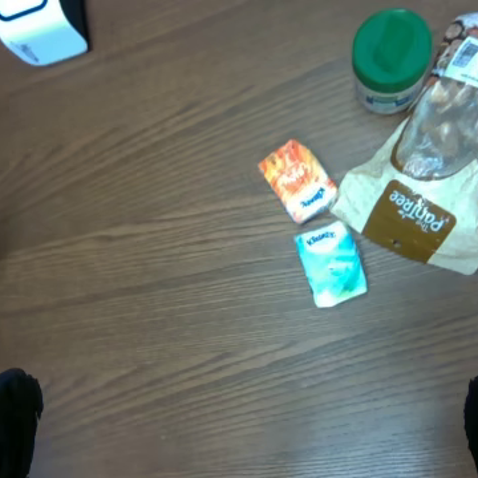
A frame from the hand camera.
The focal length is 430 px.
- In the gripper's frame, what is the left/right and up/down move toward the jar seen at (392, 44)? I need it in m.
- The sideways and vertical offset from the gripper's axis to the jar seen at (392, 44) is 0.108 m to the right and 0.069 m up.
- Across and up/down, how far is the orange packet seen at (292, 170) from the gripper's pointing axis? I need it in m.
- The alignment correction needed for the orange packet seen at (292, 170) in the gripper's frame is 0.030 m to the right and 0.048 m down.
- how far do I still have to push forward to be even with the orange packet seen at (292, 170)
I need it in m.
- The orange packet seen at (292, 170) is 0.351 m ahead.
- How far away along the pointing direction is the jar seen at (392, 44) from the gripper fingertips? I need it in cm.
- Roughly 32.3 cm.
